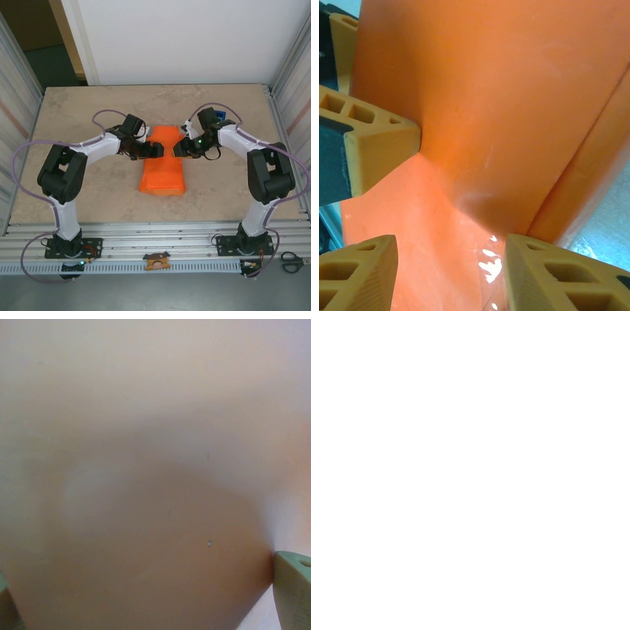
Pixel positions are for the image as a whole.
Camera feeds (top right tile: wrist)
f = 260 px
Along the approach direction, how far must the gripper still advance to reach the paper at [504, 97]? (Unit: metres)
0.016m

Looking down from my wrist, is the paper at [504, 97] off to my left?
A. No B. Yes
A

